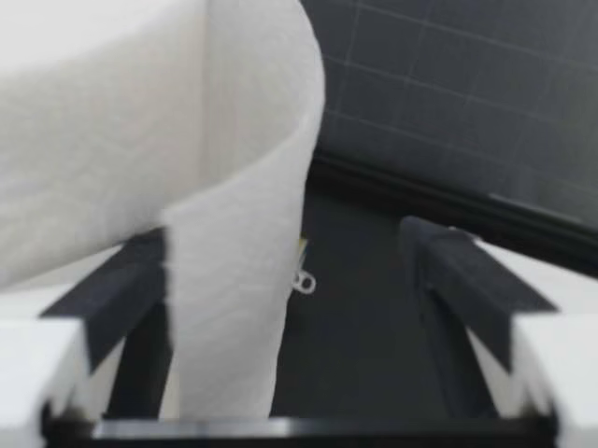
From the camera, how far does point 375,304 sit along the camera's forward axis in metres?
0.44

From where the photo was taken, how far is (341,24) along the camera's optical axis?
0.52 m

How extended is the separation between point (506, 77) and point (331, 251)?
213 mm

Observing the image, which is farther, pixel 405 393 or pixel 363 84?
pixel 363 84

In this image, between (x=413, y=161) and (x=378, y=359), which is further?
(x=413, y=161)

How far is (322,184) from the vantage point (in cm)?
54.2

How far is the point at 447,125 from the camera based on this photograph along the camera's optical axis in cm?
54.3

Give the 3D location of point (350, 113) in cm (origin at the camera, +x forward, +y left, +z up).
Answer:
(56.6, -5.2, 11.4)

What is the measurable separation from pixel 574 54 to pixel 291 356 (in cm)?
33.2

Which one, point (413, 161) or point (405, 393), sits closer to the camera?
point (405, 393)

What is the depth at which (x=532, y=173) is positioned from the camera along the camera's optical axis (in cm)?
54.3

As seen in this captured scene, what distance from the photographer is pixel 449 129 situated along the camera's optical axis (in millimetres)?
543

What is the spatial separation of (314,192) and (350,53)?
0.426 feet

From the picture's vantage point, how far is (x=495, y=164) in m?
0.55

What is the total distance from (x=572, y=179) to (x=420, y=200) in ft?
0.45

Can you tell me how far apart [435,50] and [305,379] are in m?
0.30

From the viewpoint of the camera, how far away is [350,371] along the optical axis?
1.294 feet

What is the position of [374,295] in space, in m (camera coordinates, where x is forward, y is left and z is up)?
(0.448, -0.059, -0.047)

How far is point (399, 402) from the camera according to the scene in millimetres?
381

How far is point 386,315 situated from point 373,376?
55 mm

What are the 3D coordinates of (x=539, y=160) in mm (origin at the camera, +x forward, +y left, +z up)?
(536, -219, 66)
